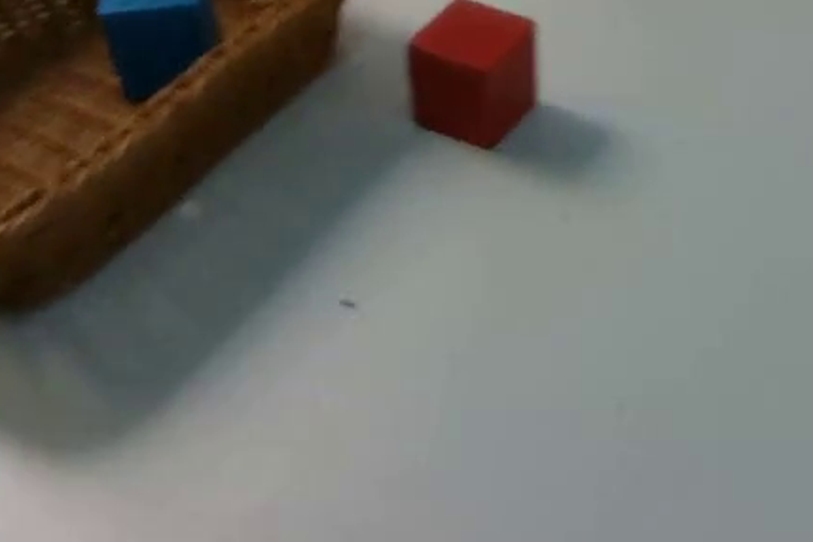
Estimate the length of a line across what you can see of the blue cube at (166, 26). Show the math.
True span: about 5.3 cm
Edge pixels: (105, 34), (214, 21)
Span in the image = sqrt((214 - 105)^2 + (34 - 21)^2) = 110 px
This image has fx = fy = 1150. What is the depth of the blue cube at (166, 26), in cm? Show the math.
Depth = focal length * true span / span in the image = 1150 * 5.3 / 110 = 55.4 cm
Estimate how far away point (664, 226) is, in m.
0.564
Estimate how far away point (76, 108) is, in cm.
62.4
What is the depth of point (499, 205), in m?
0.576
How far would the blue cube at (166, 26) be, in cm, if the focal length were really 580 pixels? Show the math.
Depth = focal length * true span / span in the image = 580 * 5.3 / 110 = 27.9 cm
